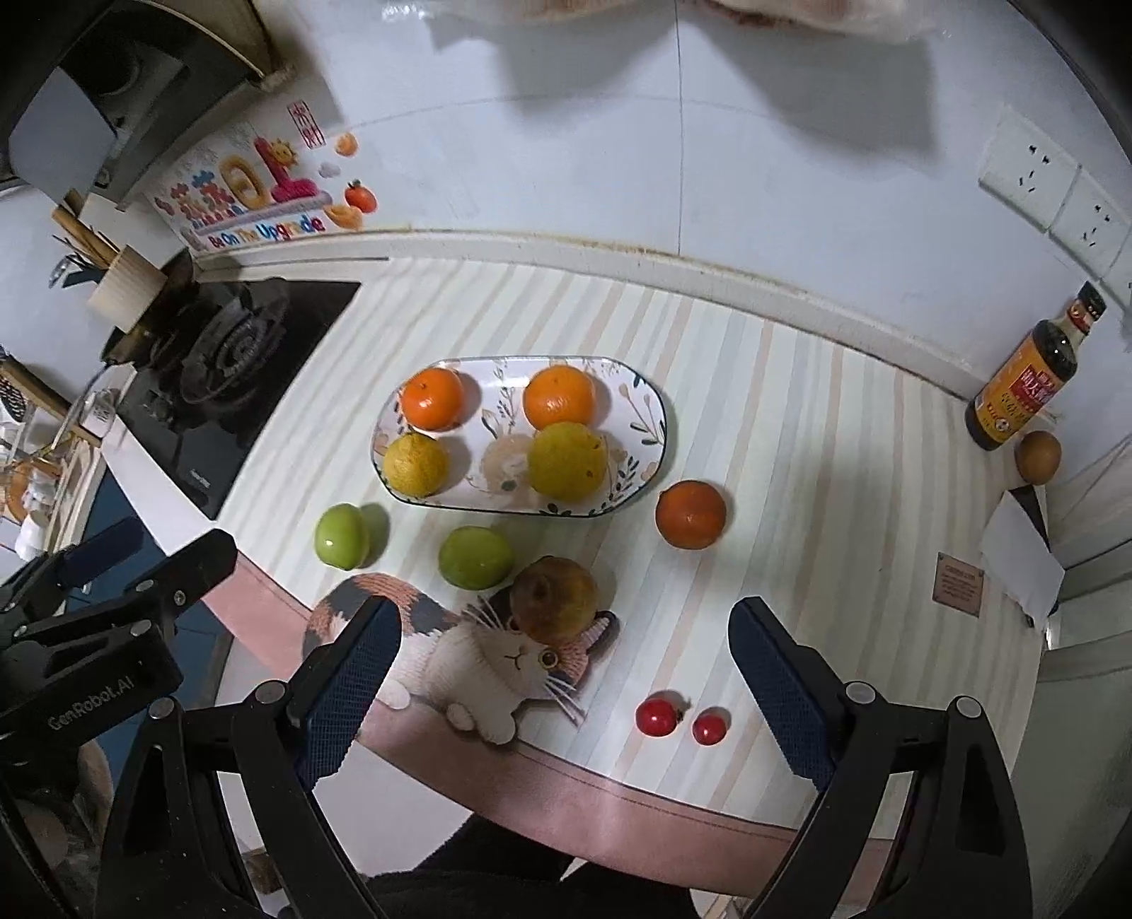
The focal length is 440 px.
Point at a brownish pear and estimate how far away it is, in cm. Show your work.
Position in the image: (553, 599)
Opposite edges: (514, 577), (591, 622)
Size in pixels = √((591 - 514)² + (622 - 577)²) = 89 px
Physical size ≈ 6.3 cm
Distance = focal length × physical size / size in pixels = 440 × 6.3 / 89 = 31.1 cm
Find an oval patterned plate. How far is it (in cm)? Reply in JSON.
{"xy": [647, 418], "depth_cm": 37.4}
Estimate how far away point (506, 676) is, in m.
0.33
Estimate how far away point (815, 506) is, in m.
0.34
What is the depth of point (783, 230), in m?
0.33
